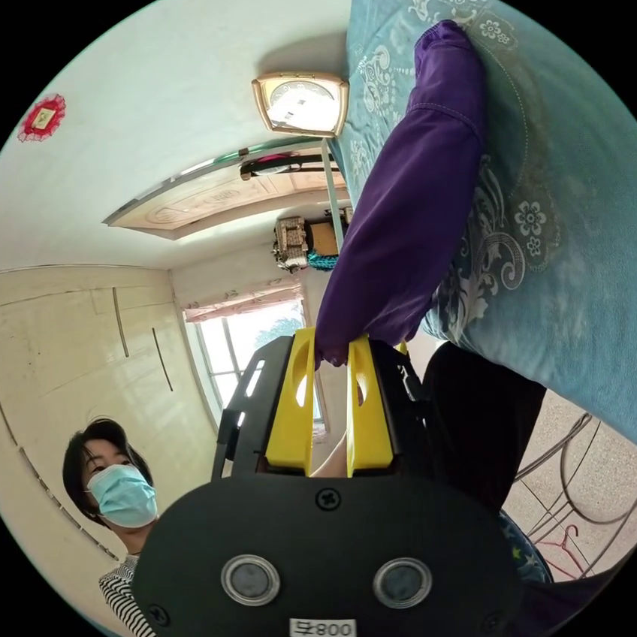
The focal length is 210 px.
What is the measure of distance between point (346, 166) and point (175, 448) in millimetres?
4647

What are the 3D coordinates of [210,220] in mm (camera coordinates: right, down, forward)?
(-1283, -1181, 2199)

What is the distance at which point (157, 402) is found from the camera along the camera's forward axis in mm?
2817

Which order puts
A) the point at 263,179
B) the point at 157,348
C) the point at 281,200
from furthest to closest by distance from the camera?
the point at 157,348 > the point at 281,200 > the point at 263,179

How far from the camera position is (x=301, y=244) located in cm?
250.8

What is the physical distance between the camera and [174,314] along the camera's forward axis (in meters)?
3.590

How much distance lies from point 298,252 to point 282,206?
60.3 cm

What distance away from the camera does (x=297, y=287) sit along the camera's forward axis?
11.407 ft

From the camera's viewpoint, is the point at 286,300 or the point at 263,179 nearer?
the point at 263,179

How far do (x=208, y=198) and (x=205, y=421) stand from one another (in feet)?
14.380

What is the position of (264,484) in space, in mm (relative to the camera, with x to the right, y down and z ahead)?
(-15, 43, 44)

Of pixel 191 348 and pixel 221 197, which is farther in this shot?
pixel 191 348

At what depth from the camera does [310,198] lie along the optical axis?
215.3cm

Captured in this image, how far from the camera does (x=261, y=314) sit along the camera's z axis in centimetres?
385.3

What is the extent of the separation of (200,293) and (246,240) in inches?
54.38

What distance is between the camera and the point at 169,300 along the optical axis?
3.457 meters

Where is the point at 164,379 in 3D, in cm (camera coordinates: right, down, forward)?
(-278.8, 102.6, 311.0)

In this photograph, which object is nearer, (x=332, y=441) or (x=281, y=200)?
(x=281, y=200)

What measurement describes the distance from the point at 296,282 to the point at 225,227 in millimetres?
1439

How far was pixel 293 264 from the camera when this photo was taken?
109.93 inches

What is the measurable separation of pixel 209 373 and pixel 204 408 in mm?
801

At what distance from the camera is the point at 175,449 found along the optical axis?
289.2 centimetres

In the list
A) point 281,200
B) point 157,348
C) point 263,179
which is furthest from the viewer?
point 157,348
